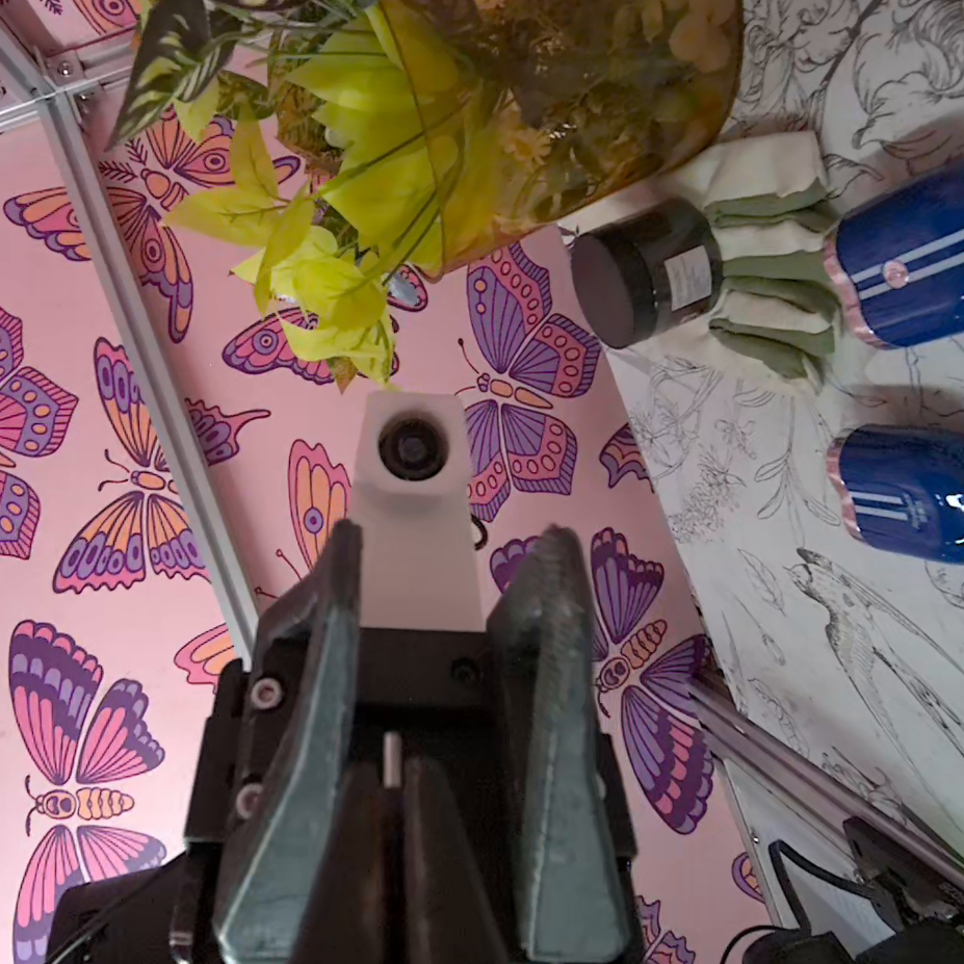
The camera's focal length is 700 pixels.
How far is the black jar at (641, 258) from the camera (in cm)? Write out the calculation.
Actual size: about 6.3 cm
Edge pixels: (626, 220), (670, 328)
Size in the image = sqrt((670 - 626)^2 + (328 - 220)^2) = 117 px
Depth = focal length * actual size / size in the image = 700 * 6.3 / 117 = 37.7 cm
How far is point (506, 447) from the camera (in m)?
0.704
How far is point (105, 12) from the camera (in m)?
0.626
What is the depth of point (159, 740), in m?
0.680
